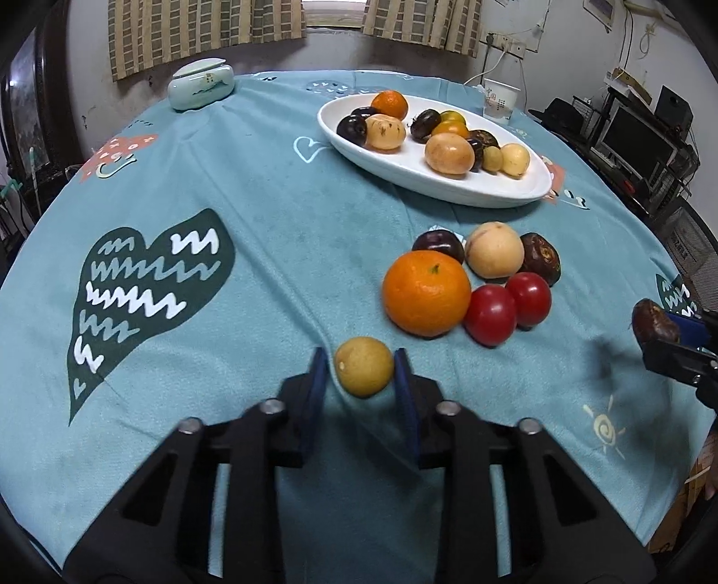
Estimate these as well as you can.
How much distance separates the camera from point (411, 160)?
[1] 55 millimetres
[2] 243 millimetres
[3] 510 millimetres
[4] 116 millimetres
2
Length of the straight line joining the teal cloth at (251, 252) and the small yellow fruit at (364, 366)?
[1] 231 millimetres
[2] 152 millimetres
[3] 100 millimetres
3
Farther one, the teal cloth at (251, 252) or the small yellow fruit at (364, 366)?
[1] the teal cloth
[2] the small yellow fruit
1
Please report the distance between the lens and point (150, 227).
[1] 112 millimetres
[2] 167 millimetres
2
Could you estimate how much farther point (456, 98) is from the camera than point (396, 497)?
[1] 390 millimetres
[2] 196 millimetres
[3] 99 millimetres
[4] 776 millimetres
1
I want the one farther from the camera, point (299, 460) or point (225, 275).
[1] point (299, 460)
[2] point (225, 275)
2
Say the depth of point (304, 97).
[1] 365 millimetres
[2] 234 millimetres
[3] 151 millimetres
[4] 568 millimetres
1
